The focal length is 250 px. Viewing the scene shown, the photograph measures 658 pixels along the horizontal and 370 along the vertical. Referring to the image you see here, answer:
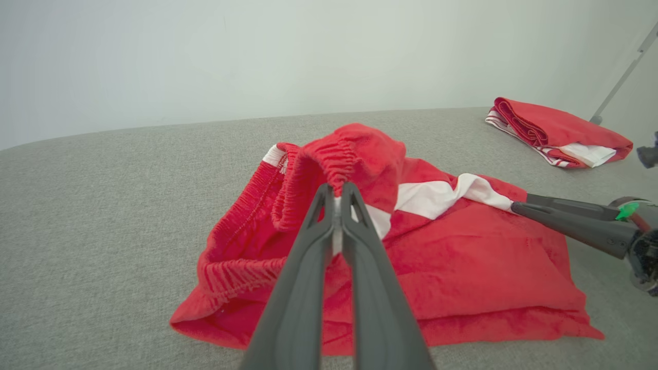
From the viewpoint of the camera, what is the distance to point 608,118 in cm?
82.1

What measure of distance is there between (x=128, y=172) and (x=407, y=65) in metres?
0.53

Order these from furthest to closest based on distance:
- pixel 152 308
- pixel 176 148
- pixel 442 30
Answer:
pixel 442 30, pixel 176 148, pixel 152 308

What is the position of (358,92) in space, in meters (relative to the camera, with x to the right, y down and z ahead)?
(0.061, -0.178, 0.536)

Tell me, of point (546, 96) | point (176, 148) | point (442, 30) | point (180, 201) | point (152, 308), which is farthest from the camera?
point (546, 96)

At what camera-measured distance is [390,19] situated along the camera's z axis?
1.536 feet

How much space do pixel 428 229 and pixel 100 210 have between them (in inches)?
10.31

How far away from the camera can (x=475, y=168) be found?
29.2 centimetres

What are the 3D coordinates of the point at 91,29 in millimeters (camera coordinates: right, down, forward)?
(-337, -206, 331)

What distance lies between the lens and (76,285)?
0.484ft

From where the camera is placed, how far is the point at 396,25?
478mm

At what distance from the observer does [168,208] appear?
7.93 inches

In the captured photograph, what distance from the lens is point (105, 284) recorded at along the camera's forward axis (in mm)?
151

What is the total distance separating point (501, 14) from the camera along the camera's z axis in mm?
530

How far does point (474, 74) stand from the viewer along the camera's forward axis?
60.3 cm

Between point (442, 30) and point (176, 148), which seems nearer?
point (176, 148)

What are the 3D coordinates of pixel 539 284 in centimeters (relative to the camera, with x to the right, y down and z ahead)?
(14.6, 7.6, 16.8)

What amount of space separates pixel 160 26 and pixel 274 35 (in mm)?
168

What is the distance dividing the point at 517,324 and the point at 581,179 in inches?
10.04

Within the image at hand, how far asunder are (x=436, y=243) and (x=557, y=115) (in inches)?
13.89

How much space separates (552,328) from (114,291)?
0.28 meters

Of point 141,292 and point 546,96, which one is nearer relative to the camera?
point 141,292

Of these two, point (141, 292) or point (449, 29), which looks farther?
point (449, 29)
